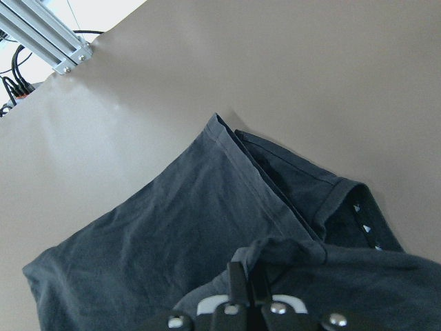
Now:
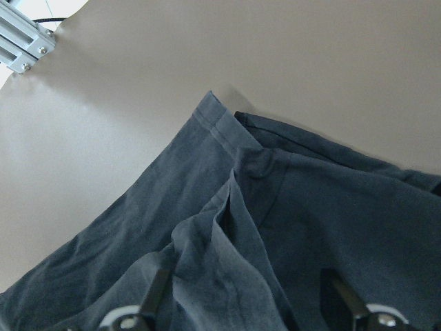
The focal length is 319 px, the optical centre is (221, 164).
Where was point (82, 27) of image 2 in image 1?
[115, 42]
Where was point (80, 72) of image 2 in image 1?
[114, 79]
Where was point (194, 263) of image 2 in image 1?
[201, 224]
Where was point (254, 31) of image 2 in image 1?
[251, 64]
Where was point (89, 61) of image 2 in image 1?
[121, 71]
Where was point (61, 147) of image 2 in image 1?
[98, 137]
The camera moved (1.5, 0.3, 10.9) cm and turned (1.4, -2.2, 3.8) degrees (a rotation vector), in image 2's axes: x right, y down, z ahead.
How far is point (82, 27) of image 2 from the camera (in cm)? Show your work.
In image 1: (115, 42)
Lens distortion: small
With the camera's turn undone = (115, 42) rotated by (-1.4, 2.2, -3.8) degrees = (122, 59)
Parallax in x = 122 - 82 = 40 px
Pixels from centre = 122 - 221 = -99 px
Depth = (focal length * move right - pixels from centre * move ahead) / parallax = (319 * 1.5 - (-99) * 10.9) / 40 = (478.5 - (-1079.1)) / 40 = 1557.6 / 40 = 38.9 cm
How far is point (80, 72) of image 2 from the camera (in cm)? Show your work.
In image 1: (114, 79)
Lens distortion: small
With the camera's turn undone = (114, 79) rotated by (-1.4, 2.2, -3.8) degrees = (123, 95)
Parallax in x = 123 - 80 = 43 px
Pixels from centre = 123 - 221 = -98 px
Depth = (focal length * move right - pixels from centre * move ahead) / parallax = (319 * 1.5 - (-98) * 10.9) / 43 = (478.5 - (-1068.2)) / 43 = 1546.7 / 43 = 36.0 cm
